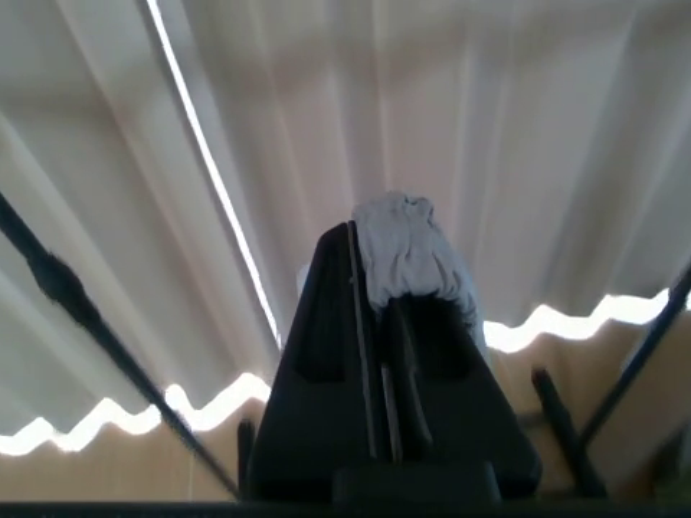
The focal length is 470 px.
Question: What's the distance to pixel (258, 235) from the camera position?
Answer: 82.2 cm.

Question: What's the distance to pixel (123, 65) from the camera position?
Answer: 57.4 cm.

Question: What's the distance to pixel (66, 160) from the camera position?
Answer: 64.4 cm.

